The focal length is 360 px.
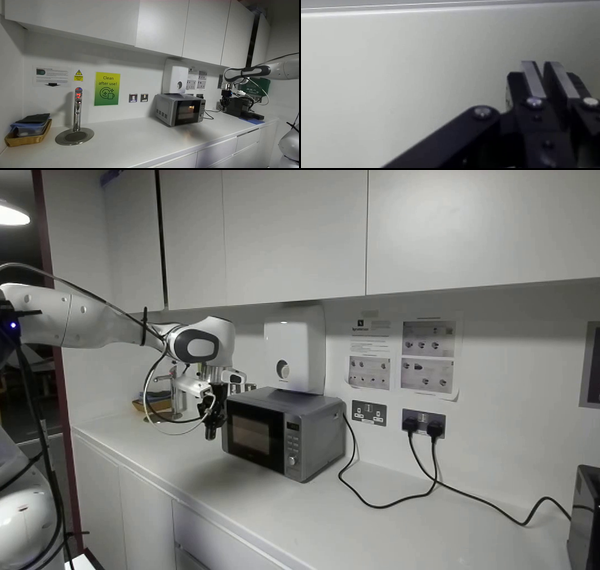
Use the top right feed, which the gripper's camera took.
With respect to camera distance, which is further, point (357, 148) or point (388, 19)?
point (357, 148)

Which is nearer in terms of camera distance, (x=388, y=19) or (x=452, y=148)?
(x=452, y=148)

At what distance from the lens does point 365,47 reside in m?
0.39

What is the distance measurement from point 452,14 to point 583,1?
14.8 centimetres

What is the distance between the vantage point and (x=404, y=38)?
38.8cm

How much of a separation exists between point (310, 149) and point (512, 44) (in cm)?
25.9

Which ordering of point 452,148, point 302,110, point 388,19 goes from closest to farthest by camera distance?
point 452,148 < point 388,19 < point 302,110

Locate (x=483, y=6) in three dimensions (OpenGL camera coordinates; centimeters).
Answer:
(3.6, 8.4, -38.2)

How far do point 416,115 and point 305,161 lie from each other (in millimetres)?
138

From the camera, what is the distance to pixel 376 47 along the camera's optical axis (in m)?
0.39

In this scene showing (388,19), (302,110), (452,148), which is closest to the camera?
(452,148)

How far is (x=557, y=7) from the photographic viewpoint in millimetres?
384

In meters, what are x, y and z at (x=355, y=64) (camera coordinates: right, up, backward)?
(-0.102, 0.022, -0.395)

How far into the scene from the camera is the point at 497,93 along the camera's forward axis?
415 mm

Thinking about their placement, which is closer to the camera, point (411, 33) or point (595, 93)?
point (411, 33)

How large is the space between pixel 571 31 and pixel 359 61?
23.7 cm

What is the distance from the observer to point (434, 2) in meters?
0.40

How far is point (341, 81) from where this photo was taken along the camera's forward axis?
1.317 feet

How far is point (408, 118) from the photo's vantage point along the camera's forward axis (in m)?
0.42

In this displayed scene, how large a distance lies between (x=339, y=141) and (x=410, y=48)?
13.6 cm

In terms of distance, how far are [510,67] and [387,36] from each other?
14.1cm

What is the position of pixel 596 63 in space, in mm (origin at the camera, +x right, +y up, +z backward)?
(171, 24, -408)

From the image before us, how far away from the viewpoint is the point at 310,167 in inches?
17.20
